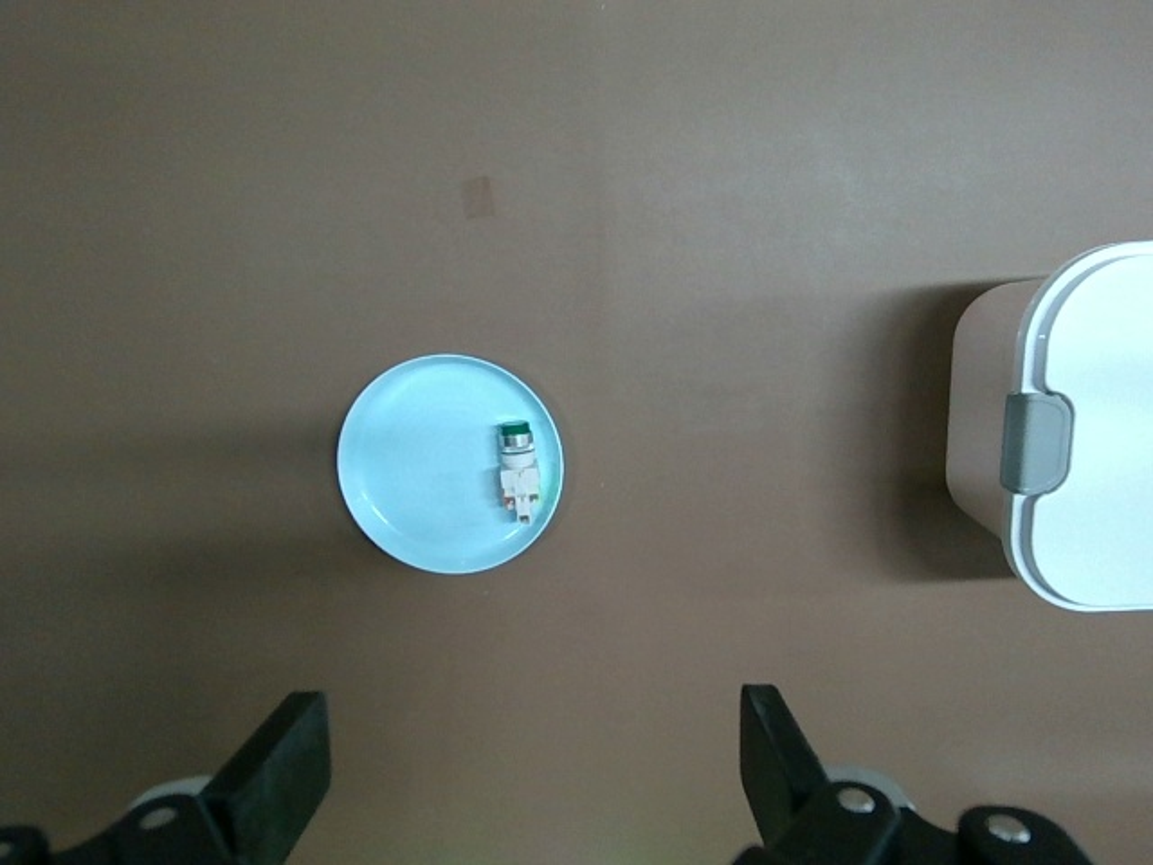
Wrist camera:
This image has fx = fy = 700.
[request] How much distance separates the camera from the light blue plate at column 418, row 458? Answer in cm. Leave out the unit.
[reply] 58.1
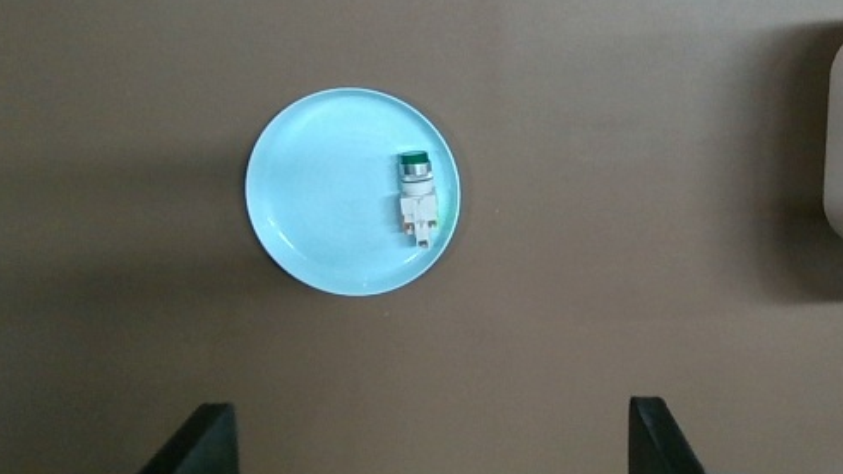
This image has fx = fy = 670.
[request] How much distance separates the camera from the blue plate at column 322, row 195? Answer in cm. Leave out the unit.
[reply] 58.3
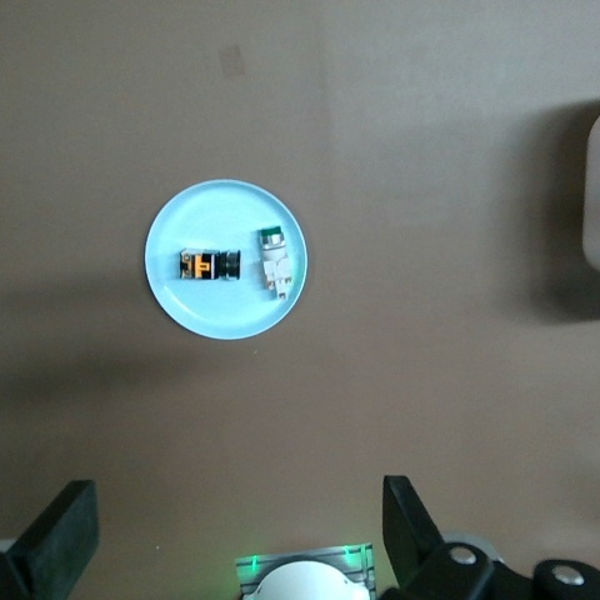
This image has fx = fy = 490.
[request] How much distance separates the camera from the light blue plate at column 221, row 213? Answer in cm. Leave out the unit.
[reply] 55.1
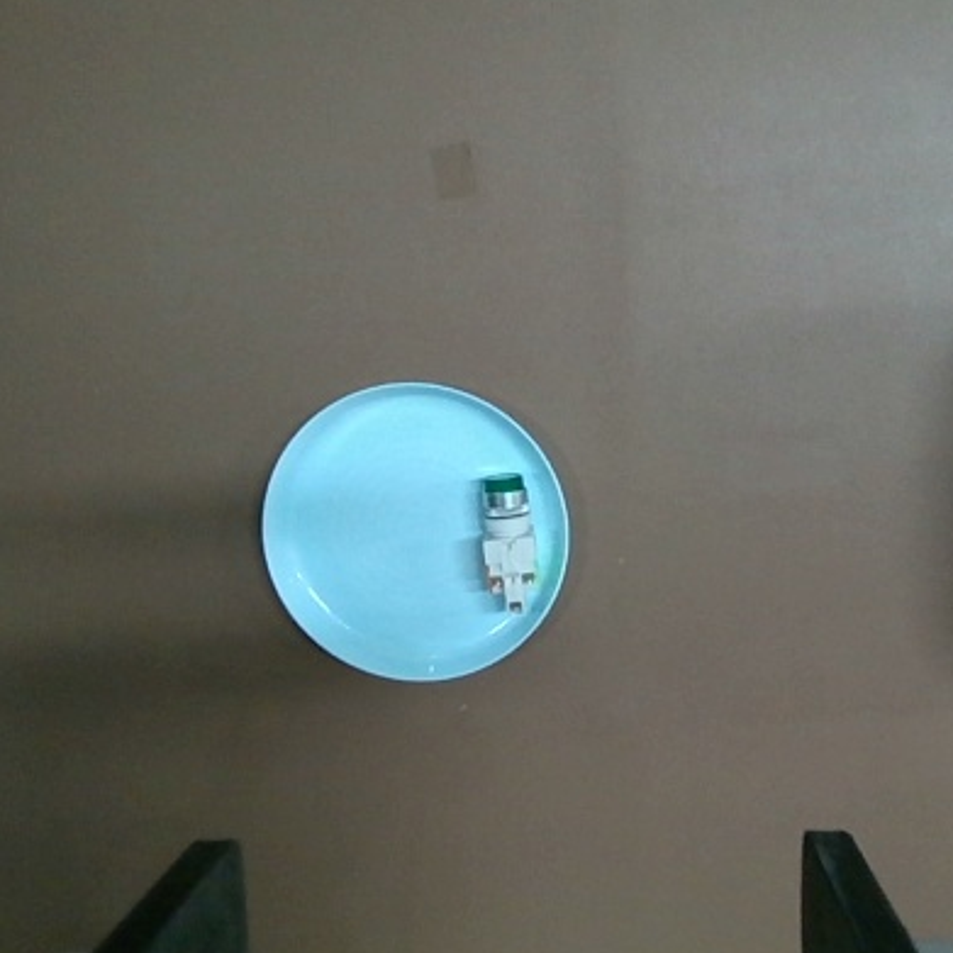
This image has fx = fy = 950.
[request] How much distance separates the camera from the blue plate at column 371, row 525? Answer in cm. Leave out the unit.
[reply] 57.8
